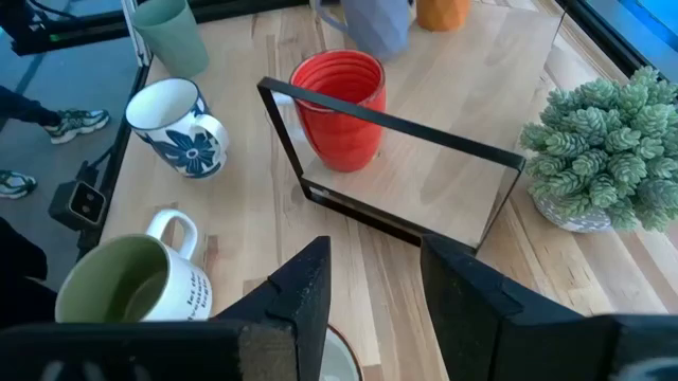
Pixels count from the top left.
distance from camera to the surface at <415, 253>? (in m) 0.366 meters
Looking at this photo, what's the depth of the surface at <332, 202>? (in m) 0.397 meters
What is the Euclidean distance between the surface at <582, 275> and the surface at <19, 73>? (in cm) 300.9 centimeters
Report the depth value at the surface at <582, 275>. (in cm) 33.5 centimeters
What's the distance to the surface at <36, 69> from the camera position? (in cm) 214.3 centimeters
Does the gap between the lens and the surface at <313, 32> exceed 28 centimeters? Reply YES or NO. YES
